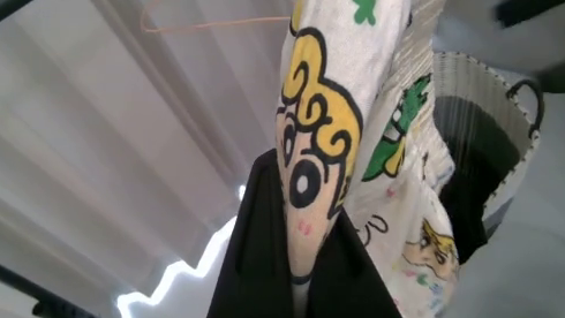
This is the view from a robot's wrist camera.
distance from camera to pixel 178,91, in centimeters? Reply in plain English. The range from the camera to pixel 178,91 is 108.4 centimetres.
Quick one: pixel 209,281 nearer the lens than pixel 221,29? nope
What's the depth of pixel 241,9 in this frame, in centimeters? Reply in plain English. The z-distance from the camera to pixel 241,9 is 110.1 centimetres.
how far past pixel 239,1 is pixel 149,247, depth-wise
[centimeters] Reply in plain English. Along the optical axis, pixel 149,247 is offset behind pixel 239,1 by 17.9 centimetres.
Depth of pixel 492,159 from the viewer, in centimeters? Reply in plain English. The distance between the camera and pixel 492,159 comes out to 113.7 centimetres.
Estimate the distance that separates pixel 178,91 and pixel 149,247. [centimeters] Reply in plain English. Pixel 178,91 and pixel 149,247 sit about 56.2 centimetres from each other.
Calculate the distance from pixel 239,1 to pixel 221,29. [centimeters] Reply in plain English. From pixel 239,1 to pixel 221,29 it is 9.3 centimetres.
